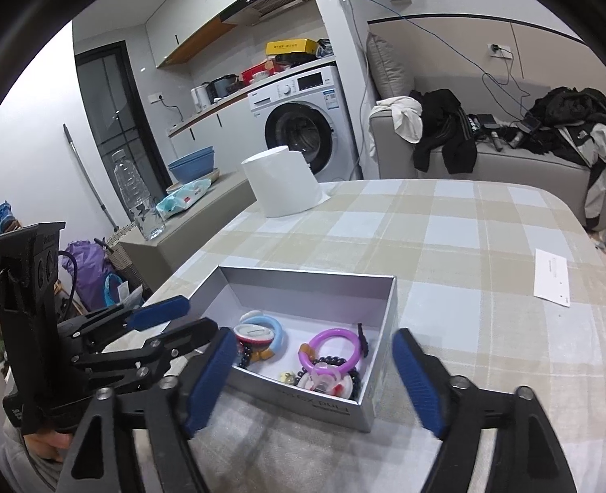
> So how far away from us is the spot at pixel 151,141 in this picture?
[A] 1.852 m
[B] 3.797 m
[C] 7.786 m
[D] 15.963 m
A
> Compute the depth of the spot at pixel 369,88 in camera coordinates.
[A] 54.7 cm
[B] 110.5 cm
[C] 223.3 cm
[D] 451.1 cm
B
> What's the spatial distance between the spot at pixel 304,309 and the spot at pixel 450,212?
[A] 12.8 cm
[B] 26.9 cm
B
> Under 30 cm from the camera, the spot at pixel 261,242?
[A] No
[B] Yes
A
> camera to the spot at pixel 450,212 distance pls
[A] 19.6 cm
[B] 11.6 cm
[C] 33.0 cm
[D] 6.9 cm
C
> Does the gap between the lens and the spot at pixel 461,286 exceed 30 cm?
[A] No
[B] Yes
A
